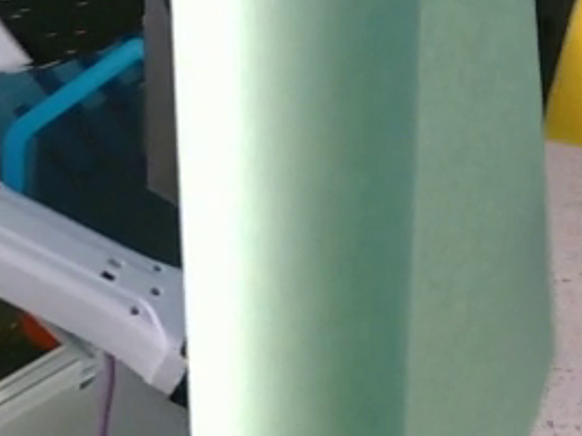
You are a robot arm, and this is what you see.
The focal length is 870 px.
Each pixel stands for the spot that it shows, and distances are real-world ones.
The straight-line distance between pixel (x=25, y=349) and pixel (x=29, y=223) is 1.874 meters.
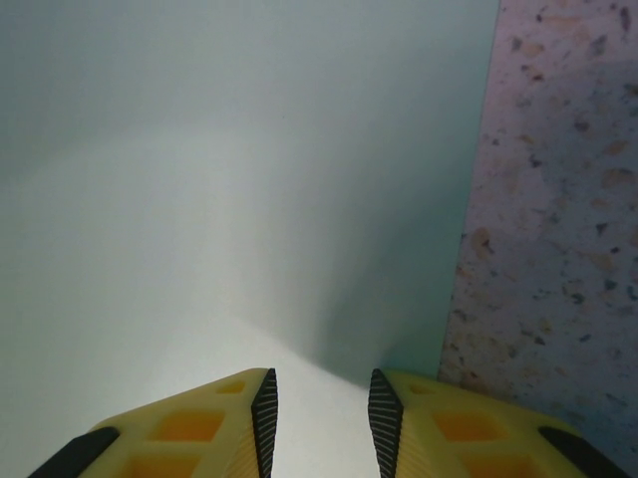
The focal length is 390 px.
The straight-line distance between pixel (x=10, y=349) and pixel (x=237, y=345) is 0.212 meters.
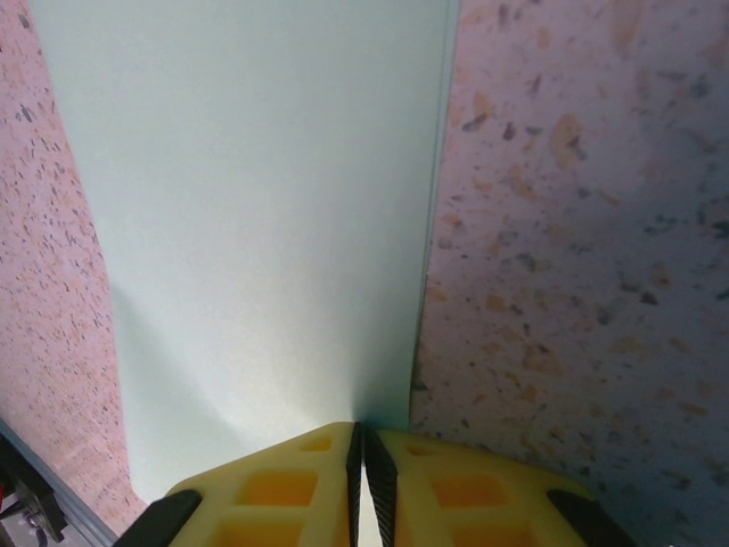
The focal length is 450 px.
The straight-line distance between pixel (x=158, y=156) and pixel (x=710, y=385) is 0.101 meters.
